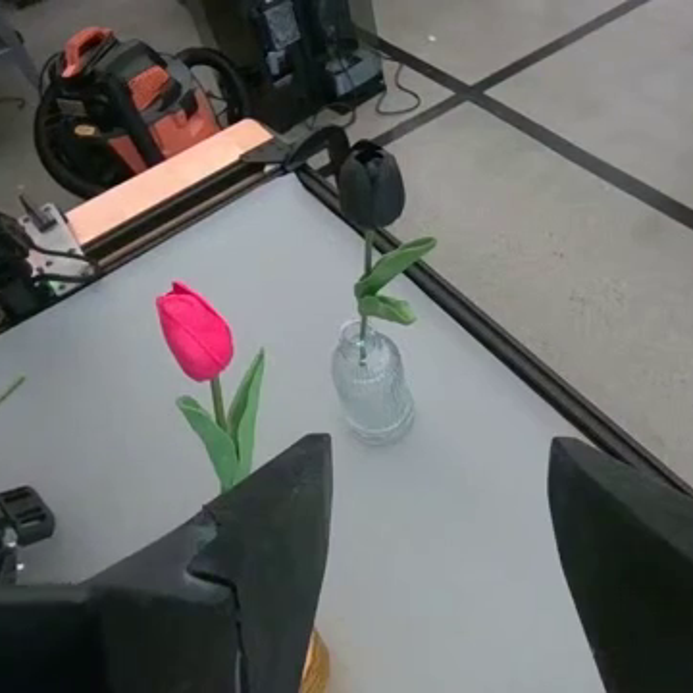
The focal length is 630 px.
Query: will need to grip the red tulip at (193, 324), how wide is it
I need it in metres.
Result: 0.026 m
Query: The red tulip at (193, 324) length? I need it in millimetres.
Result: 44 mm
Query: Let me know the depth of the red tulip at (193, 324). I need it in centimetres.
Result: 27.8 cm
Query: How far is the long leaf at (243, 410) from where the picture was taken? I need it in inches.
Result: 12.3 in
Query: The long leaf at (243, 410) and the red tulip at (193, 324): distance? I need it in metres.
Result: 0.055 m
